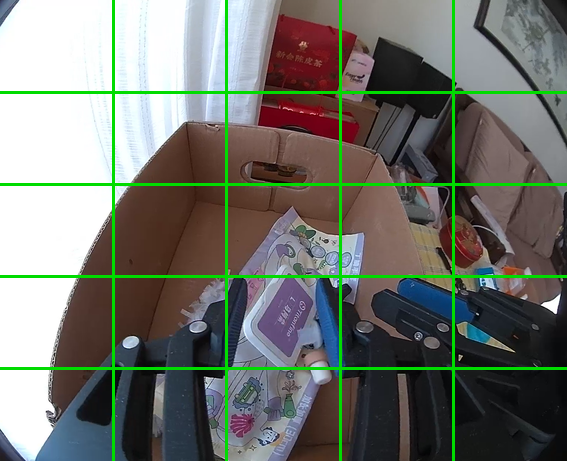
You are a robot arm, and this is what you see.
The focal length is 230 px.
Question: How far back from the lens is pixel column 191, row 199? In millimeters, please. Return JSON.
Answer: {"estimate_mm": 326}

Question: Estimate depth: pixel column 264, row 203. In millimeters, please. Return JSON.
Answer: {"estimate_mm": 350}

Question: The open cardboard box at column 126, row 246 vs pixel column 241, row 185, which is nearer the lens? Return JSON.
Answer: {"estimate": "open cardboard box at column 126, row 246"}

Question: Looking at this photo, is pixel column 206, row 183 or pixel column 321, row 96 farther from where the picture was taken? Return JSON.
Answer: {"estimate": "pixel column 321, row 96"}

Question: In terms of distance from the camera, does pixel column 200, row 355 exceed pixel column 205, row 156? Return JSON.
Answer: {"estimate": false}

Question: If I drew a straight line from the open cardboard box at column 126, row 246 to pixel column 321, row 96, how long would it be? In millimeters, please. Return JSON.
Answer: {"estimate_mm": 604}

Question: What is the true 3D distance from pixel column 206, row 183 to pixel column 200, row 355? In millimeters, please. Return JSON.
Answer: {"estimate_mm": 295}

